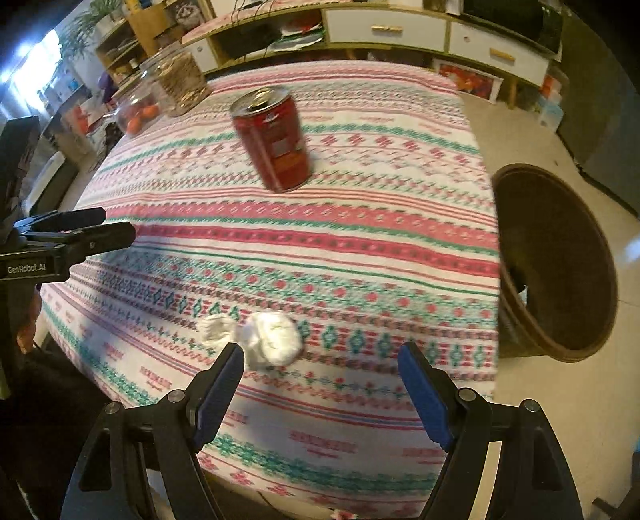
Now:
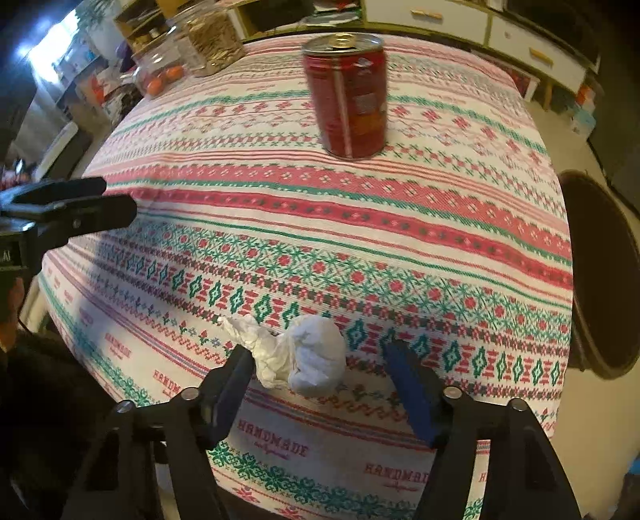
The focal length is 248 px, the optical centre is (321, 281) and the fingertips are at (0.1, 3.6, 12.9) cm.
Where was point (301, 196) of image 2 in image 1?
[242, 225]
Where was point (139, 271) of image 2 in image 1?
[128, 291]
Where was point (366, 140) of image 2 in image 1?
[289, 175]
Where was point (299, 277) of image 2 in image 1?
[238, 288]
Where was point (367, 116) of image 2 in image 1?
[283, 157]
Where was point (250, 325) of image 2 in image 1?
[204, 324]
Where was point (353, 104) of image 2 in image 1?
[271, 150]
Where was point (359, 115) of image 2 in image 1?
[276, 157]
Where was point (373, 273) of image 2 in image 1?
[292, 280]
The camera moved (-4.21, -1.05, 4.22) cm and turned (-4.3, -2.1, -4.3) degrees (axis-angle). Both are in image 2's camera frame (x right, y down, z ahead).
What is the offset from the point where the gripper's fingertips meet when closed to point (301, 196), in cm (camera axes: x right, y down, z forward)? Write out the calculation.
Same point in image 1: (242, 225)
Lens distortion: too large to triangulate
Depth by eye ≈ 15.7 cm
Right of the camera ≈ -1.4 cm
Down from the camera ≈ -5.6 cm
Offset = (right, down, depth) - fingertips = (-1.4, -5.6, 15.7) - (0.1, 3.6, 12.9) = (-1.5, -9.2, 2.8) cm
Between the fingers? no
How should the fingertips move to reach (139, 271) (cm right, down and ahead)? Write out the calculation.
Same point in image 1: (128, 291)
Lens distortion: too large to triangulate
Depth by eye ≈ 16.2 cm
Right of the camera ≈ -14.9 cm
Down from the camera ≈ -0.8 cm
Offset = (right, down, depth) - fingertips = (-14.9, -0.8, 16.2) - (0.1, 3.6, 12.9) = (-15.0, -4.4, 3.3) cm
Between the fingers? no
